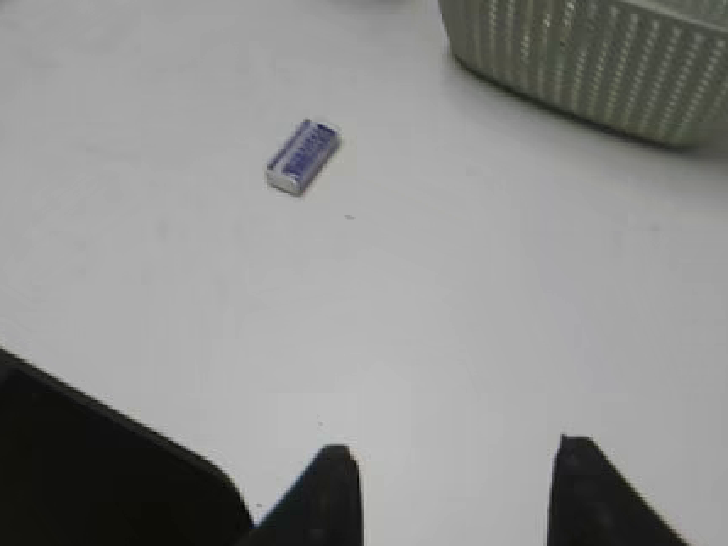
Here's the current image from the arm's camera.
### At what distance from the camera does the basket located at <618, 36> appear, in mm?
Roughly 420 millimeters.

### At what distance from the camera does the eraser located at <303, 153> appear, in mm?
Roughly 452 millimeters.

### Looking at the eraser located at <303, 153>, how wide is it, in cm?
Somewhere near 2.5 centimeters.

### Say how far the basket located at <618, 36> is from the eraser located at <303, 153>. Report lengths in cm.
About 17.5 centimeters, straight-line.

